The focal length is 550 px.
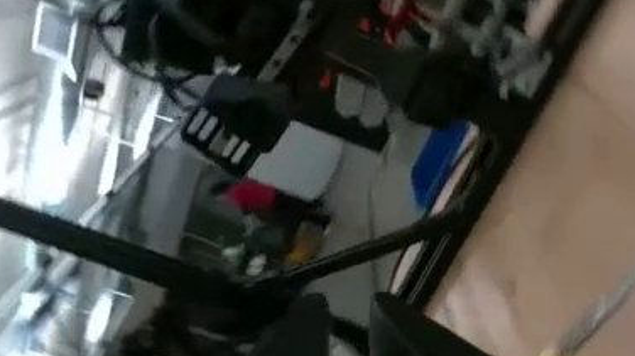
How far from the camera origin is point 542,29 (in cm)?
68.1

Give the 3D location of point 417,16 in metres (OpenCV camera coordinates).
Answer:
(0.416, -0.672, 2.367)

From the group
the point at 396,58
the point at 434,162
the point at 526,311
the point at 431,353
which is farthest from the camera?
the point at 434,162

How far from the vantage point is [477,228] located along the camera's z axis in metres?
0.69

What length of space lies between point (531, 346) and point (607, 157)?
0.18 metres

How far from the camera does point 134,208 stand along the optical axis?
4.89m

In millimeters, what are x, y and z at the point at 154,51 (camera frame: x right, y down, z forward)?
(-123, -95, 417)

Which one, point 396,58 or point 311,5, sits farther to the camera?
point 396,58

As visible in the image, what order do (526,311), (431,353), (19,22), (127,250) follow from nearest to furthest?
(431,353) < (526,311) < (127,250) < (19,22)

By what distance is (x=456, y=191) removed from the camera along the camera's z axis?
73.6 centimetres

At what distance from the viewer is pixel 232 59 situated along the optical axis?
407 millimetres

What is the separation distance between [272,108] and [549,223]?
1.031ft

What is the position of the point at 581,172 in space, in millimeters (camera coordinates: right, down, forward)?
(242, -4, 515)

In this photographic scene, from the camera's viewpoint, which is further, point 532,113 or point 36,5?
point 36,5

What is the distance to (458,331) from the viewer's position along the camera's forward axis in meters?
0.63

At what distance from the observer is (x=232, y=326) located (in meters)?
0.77

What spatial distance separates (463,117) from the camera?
2.159 ft

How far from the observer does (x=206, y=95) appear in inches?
14.79

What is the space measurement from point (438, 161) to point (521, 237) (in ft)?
7.15

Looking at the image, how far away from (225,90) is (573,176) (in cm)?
34.3

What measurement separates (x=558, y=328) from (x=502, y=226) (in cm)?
18.2

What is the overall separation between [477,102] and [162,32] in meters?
0.38

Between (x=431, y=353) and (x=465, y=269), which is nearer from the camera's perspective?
(x=431, y=353)
